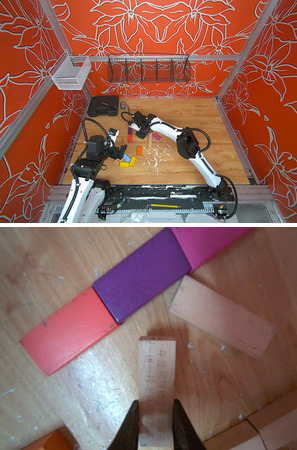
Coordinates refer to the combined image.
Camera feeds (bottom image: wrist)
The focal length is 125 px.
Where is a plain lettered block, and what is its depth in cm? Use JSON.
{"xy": [157, 365], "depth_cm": 8.1}
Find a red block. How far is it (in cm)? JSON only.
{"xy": [68, 331], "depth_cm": 8.4}
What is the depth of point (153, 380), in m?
0.08
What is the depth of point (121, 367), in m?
0.10
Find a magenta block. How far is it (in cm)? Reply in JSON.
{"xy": [209, 242], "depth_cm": 7.9}
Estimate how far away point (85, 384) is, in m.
0.10
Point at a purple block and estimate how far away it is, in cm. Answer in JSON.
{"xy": [142, 275], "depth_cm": 8.0}
